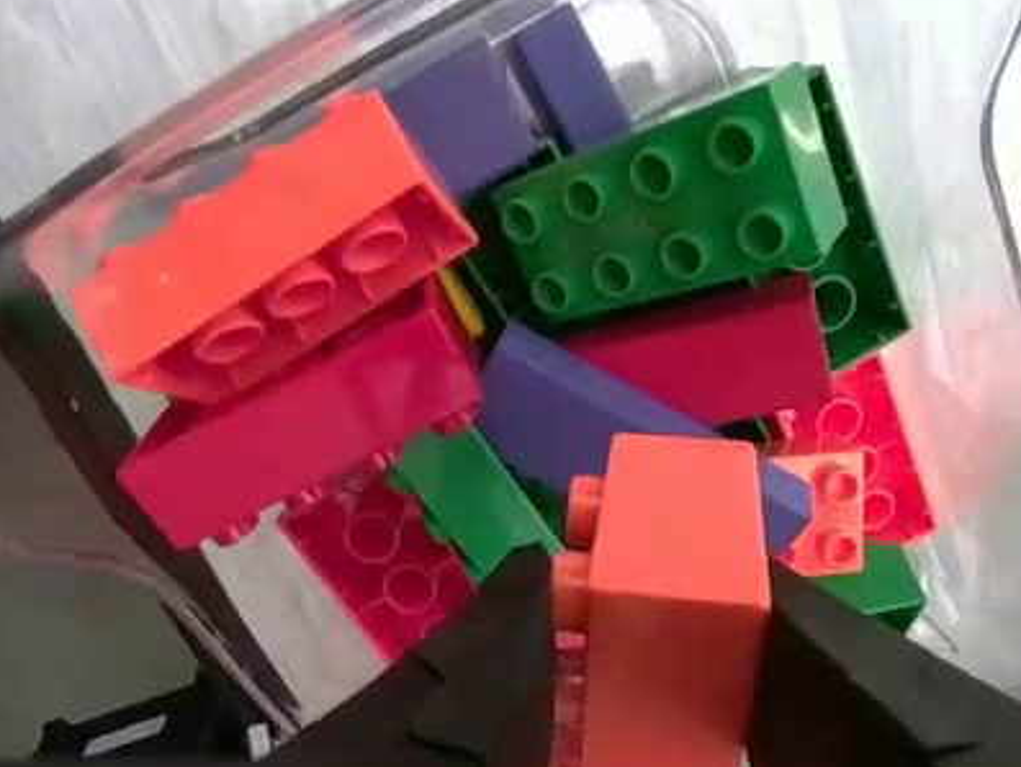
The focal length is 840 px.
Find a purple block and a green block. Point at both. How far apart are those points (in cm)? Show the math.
Purple block: at (456, 109), depth ~ 16.6 cm
Green block: at (675, 212), depth ~ 15.6 cm
Difference across the image ~ 4.8 cm
Depth difference = 16.6 - 15.6 = 1.0 cm
Distance = sqrt(difference across the image**2 + depth difference**2) = sqrt(4.8**2 + 1.0**2) = 4.9 cm
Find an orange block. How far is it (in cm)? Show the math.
Pixel: (286, 250)
Edge pixels: (104, 367), (420, 163)
Span in the image = sqrt((420 - 104)**2 + (367 - 163)**2) = 376 px
Real span ~ 6.2 cm
Depth = focal length * real span / span in the image = 840 * 6.2 / 376 = 13.9 cm
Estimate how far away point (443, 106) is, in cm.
16.6
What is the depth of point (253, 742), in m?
0.274
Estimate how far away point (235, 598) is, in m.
0.254
